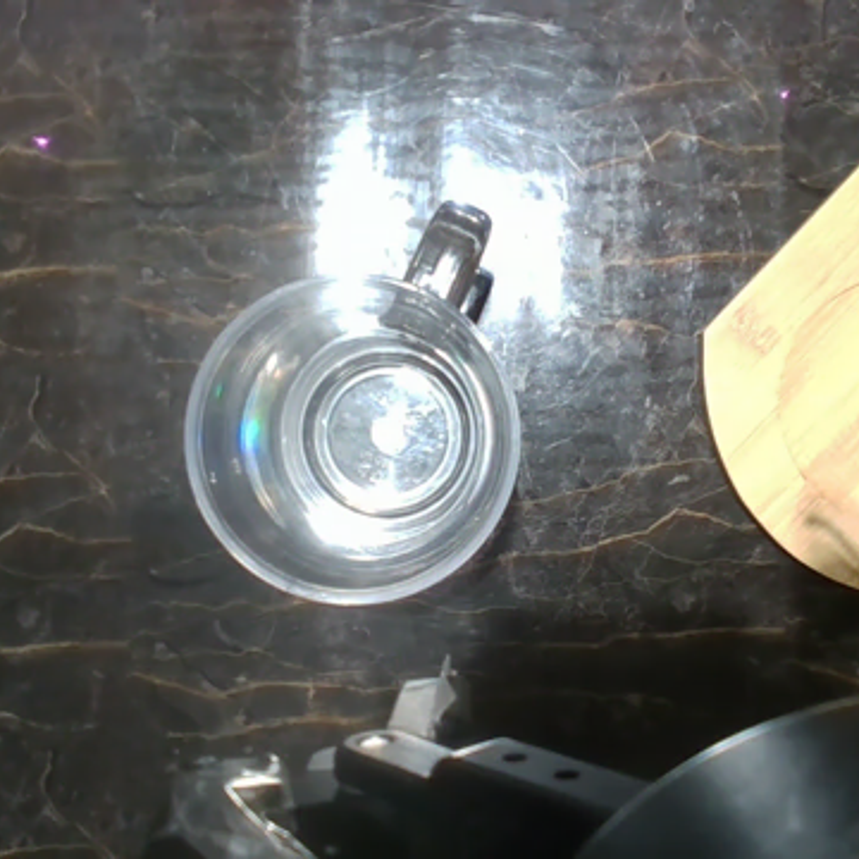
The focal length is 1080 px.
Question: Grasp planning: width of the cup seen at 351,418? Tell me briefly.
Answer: Probably around 91 millimetres.

